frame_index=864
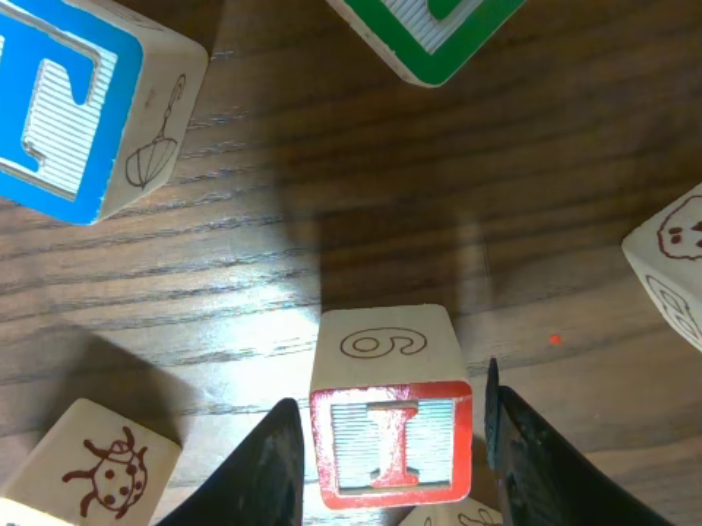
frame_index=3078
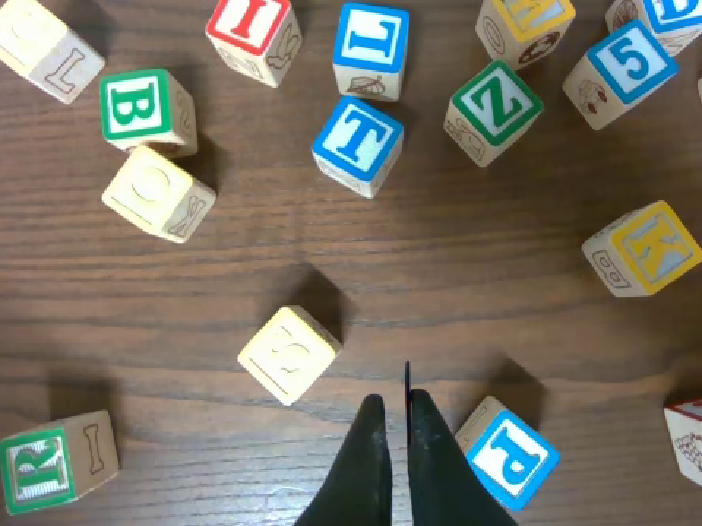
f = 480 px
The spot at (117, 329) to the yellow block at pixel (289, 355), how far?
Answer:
3.7 in
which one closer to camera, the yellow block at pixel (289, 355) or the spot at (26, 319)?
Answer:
the yellow block at pixel (289, 355)
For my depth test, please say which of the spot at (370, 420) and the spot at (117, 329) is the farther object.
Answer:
the spot at (117, 329)
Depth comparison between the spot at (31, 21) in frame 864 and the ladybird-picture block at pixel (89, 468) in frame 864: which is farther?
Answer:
the ladybird-picture block at pixel (89, 468) in frame 864
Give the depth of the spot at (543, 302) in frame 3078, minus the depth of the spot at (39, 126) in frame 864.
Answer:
5.8 in
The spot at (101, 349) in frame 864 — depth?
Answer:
4.7 in
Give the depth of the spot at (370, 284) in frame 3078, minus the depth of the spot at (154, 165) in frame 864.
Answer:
5.4 in
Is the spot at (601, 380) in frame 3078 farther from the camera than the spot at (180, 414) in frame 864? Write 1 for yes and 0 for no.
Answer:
1
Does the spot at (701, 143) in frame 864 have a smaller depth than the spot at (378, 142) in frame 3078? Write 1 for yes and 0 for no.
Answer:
1
